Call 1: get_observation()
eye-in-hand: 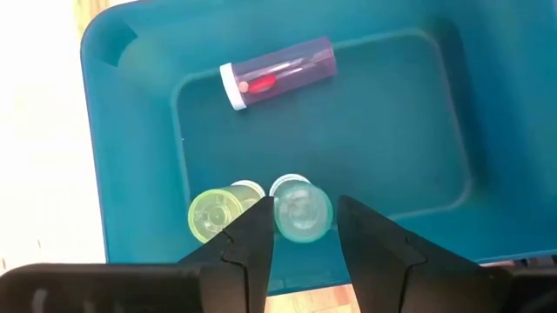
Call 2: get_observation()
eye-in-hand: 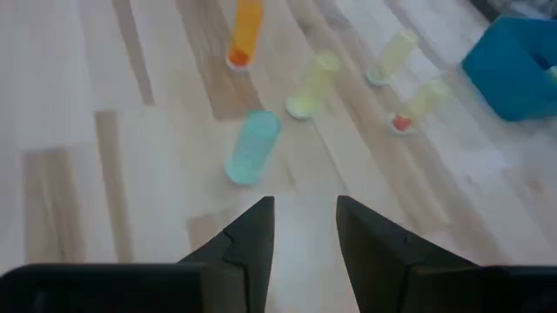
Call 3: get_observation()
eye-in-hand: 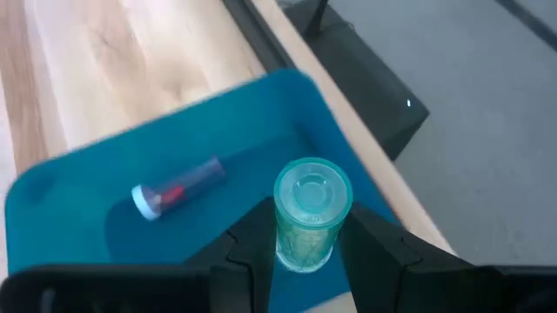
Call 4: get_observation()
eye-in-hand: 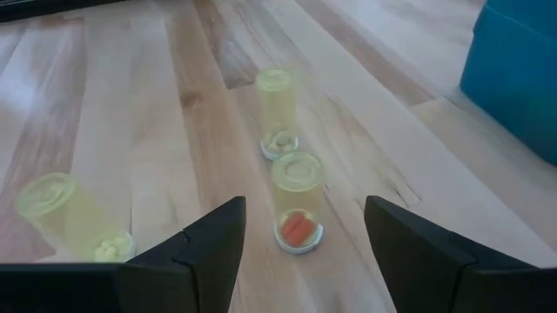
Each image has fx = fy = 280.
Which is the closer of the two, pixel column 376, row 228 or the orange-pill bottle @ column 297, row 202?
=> Pixel column 376, row 228.
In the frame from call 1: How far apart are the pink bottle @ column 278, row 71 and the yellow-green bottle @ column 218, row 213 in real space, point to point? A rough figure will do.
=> 3 inches.
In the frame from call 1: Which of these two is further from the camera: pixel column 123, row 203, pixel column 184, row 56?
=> Pixel column 184, row 56.
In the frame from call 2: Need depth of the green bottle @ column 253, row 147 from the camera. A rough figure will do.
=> 7 inches.
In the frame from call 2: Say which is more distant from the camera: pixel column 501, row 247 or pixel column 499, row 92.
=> Pixel column 499, row 92.
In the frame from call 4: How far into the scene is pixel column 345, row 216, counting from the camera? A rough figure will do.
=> 7 inches.
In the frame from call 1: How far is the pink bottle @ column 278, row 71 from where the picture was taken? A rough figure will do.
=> 6 inches.
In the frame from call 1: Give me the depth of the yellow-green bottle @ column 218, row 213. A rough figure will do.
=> 4 inches.
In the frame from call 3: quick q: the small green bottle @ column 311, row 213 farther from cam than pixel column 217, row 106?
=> Nope.
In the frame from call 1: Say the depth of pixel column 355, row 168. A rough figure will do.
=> 7 inches.
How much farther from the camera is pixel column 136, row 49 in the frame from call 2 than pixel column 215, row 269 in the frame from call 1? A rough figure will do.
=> 8 inches.
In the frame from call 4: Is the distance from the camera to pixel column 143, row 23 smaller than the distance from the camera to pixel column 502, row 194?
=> Nope.
